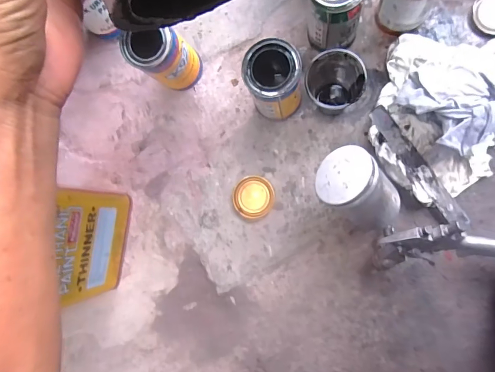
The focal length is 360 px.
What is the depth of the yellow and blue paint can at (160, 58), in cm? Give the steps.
Edges: (122, 33), (198, 80)
True size: about 13.5 cm
Size in the image = sqrt((198 - 122)^2 + (80 - 33)^2) = 89 px
Depth = focal length * true size / size in the image = 360 * 13.5 / 89 = 54.6 cm
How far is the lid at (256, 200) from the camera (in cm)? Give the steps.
Edges: (253, 175), (253, 219)
True size: about 7.0 cm
Size in the image = 219 - 175 = 44 px
Depth = focal length * true size / size in the image = 360 * 7.0 / 44 = 57.3 cm
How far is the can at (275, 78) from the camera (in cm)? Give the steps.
Edges: (271, 37), (271, 119)
True size: about 11.6 cm
Size in the image = 119 - 37 = 82 px
Depth = focal length * true size / size in the image = 360 * 11.6 / 82 = 50.9 cm
